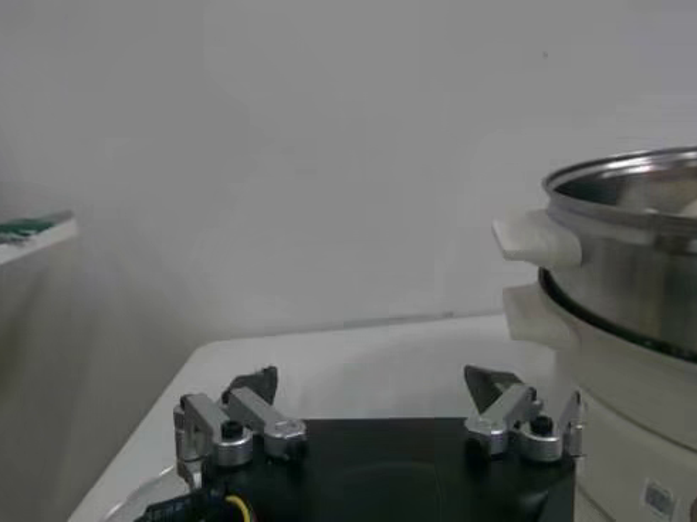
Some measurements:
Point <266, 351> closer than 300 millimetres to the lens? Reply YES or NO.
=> NO
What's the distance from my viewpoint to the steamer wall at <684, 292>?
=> 218 millimetres
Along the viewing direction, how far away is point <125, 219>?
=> 639 millimetres
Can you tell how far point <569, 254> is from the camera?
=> 276 millimetres
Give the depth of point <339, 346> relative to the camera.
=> 607 millimetres
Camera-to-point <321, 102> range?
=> 576 millimetres
